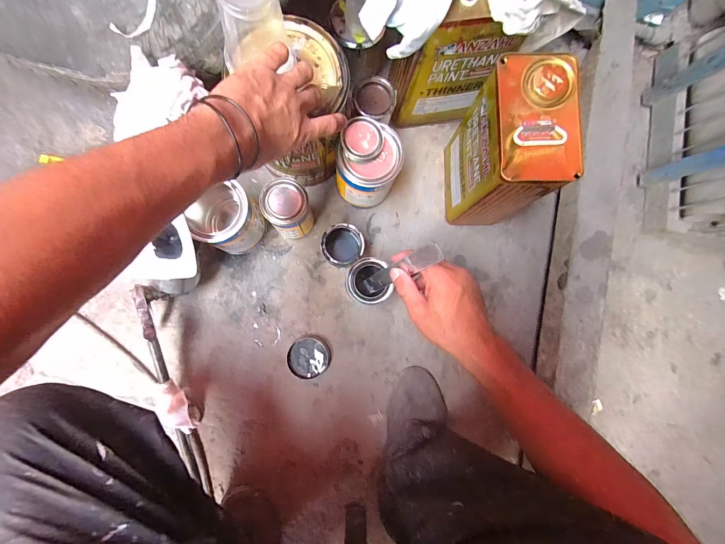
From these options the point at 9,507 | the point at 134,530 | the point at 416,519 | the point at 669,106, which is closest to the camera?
the point at 9,507

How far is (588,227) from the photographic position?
55.3 centimetres

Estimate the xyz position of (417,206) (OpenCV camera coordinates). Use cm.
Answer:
(11.0, -13.2, 64.4)

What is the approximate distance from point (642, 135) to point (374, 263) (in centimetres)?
65.7

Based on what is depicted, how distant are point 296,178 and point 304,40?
0.677 feet

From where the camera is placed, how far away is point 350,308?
612 millimetres

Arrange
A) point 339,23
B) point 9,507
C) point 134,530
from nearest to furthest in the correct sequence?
point 9,507 < point 134,530 < point 339,23

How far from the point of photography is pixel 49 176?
0.170m

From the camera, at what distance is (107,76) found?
511mm

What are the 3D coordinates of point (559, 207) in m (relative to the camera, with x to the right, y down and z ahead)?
(0.377, -0.123, 0.615)

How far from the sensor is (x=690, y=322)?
2.174ft

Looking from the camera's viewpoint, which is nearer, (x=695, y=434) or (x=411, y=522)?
(x=411, y=522)

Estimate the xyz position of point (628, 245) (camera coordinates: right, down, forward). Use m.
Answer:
(0.540, -0.053, 0.652)

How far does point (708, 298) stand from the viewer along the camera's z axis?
0.671 m

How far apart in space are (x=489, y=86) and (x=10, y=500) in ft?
2.105

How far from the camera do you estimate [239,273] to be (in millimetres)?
603

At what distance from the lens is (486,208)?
52.3 cm

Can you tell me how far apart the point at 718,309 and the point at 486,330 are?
680 mm

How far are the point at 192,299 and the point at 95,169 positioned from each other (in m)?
0.449

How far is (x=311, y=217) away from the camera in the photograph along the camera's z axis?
1.986ft

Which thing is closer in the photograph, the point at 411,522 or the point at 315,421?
the point at 411,522

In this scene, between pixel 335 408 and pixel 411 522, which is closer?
pixel 411 522

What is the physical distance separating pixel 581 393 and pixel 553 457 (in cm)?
31.0
